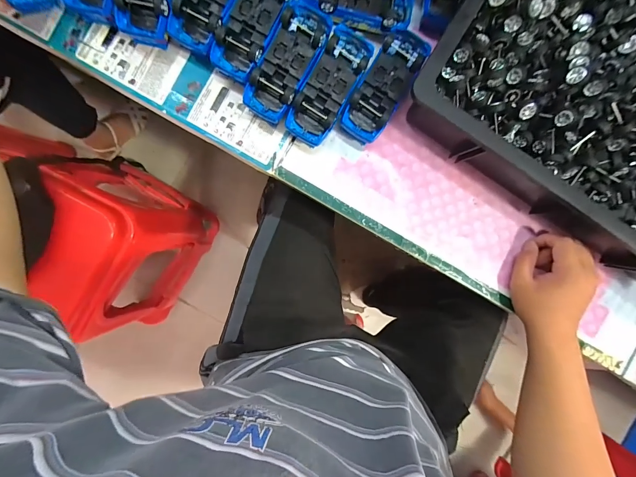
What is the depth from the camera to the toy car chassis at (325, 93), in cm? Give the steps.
Opposite edges: (357, 32), (298, 139)
Real size parallel to the image plane: about 14.6 cm
Size in the image = sqrt((357 - 298)^2 + (139 - 32)^2) = 122 px
Focal length: about 310 px
Depth = focal length * real size / size in the image = 310 * 14.6 / 122 = 37.1 cm
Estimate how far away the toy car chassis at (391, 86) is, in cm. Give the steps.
Opposite edges: (414, 33), (353, 137)
Real size parallel to the image plane: about 14.7 cm
Size in the image = sqrt((414 - 353)^2 + (137 - 33)^2) = 121 px
Depth = focal length * real size / size in the image = 310 * 14.7 / 121 = 37.7 cm
